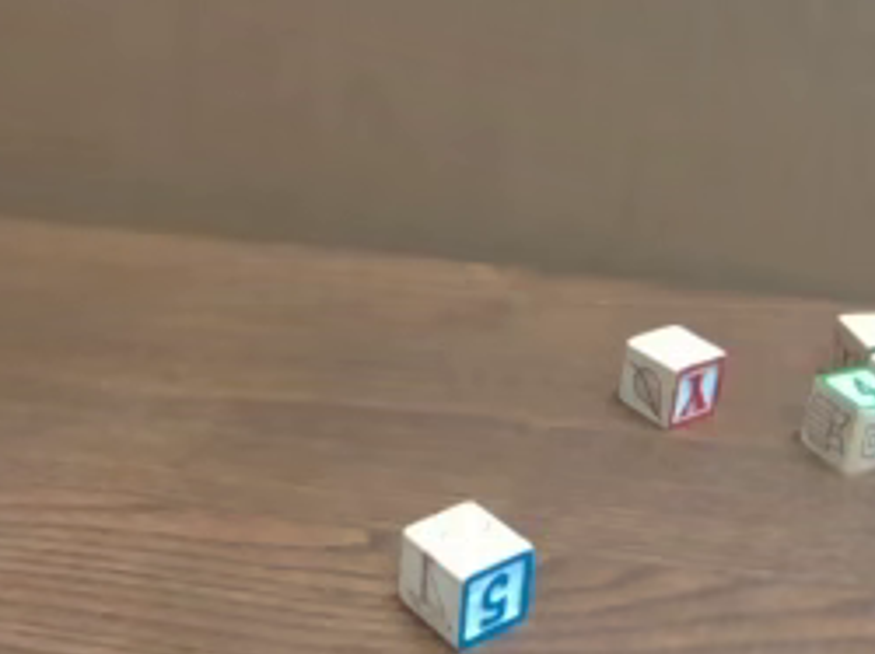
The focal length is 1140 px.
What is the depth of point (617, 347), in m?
0.543
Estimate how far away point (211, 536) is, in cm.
40.2
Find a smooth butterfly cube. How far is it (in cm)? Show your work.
Location: (463, 557)
Edges: (416, 521), (517, 622)
Size in pixels = √((517 - 416)² + (622 - 521)²) = 143 px
True size ≈ 4.5 cm
Distance = focal length × true size / size in pixels = 1140 × 4.5 / 143 = 35.9 cm
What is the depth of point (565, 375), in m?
0.516
